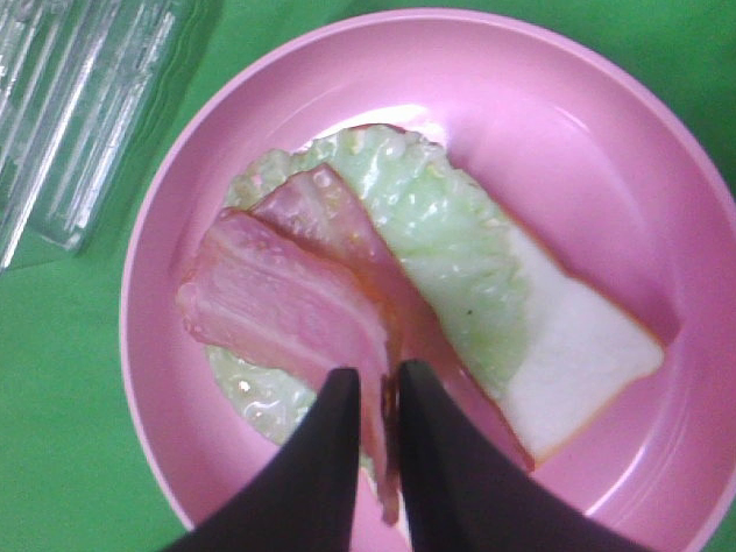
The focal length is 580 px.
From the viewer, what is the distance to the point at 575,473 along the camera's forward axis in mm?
206

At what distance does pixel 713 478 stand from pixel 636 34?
0.466 ft

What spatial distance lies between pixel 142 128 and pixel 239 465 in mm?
144

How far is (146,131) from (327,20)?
8.9 cm

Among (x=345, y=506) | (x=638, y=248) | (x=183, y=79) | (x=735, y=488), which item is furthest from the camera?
(x=183, y=79)

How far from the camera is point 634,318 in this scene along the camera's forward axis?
7.33 inches

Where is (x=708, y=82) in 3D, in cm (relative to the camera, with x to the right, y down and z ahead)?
(11.2, -6.4, 19.1)

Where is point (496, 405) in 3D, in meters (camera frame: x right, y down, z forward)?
(0.041, 0.042, 0.189)

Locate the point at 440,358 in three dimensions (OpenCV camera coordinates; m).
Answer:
(0.023, 0.026, 0.183)

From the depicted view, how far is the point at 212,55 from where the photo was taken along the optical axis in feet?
0.770

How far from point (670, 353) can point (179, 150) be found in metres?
0.181

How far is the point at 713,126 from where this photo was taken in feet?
0.630

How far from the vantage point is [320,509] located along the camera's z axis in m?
0.070

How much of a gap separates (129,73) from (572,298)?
19.8cm

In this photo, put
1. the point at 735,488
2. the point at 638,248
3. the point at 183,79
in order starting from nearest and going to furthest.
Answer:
the point at 735,488, the point at 638,248, the point at 183,79

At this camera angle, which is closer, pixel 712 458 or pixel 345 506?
pixel 345 506

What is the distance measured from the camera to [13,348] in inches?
10.59

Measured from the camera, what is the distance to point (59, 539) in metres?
0.268

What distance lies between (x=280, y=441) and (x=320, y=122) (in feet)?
0.385

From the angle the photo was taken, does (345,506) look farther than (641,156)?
No

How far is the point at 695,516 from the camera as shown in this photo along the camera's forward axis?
0.172 m

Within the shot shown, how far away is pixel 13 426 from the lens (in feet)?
0.891
